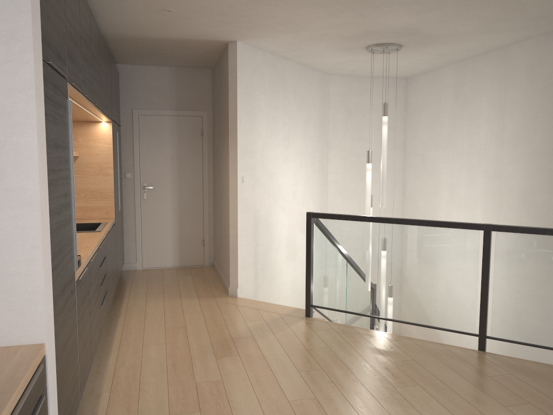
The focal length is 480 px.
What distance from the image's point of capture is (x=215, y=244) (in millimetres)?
6476

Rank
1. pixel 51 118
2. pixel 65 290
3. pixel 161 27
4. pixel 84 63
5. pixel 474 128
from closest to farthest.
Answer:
pixel 51 118 → pixel 65 290 → pixel 84 63 → pixel 161 27 → pixel 474 128

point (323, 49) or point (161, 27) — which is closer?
point (161, 27)

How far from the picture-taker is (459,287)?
383 cm

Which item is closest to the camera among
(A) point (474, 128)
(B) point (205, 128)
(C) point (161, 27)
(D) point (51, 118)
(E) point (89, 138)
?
(D) point (51, 118)

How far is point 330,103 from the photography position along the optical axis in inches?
272

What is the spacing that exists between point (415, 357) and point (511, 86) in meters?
3.14

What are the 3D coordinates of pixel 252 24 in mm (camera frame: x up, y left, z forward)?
(1650, 217, 4324)

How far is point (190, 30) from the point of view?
178 inches

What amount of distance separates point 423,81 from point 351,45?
2.05m

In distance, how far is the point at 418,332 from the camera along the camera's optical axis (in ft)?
22.9

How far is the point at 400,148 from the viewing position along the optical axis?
7.23m

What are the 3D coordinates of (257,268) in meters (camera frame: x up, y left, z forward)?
(-0.70, 0.21, 5.51)

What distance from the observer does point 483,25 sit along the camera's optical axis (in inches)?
171

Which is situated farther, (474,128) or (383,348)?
(474,128)

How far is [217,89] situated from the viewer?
591 centimetres

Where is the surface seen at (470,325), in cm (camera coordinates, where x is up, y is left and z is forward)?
(-94, -154, 381)

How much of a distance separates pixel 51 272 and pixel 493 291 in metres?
3.14

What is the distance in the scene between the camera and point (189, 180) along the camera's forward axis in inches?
257

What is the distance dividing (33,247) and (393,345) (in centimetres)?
290

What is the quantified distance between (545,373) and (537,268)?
0.74 m

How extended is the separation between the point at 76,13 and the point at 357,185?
4936 millimetres
